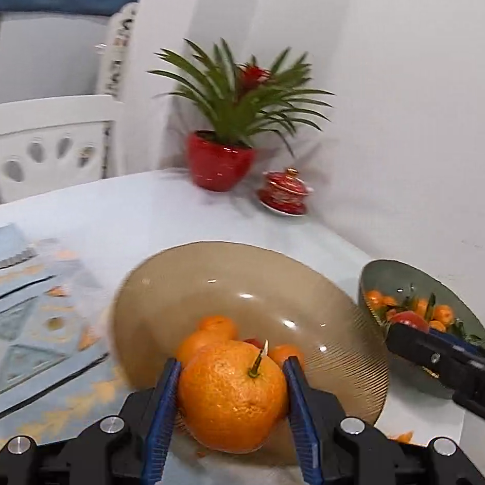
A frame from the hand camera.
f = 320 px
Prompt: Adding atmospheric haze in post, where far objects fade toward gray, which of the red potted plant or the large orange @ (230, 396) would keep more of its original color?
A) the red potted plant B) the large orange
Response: B

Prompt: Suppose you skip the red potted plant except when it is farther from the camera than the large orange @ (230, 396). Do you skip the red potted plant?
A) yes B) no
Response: B

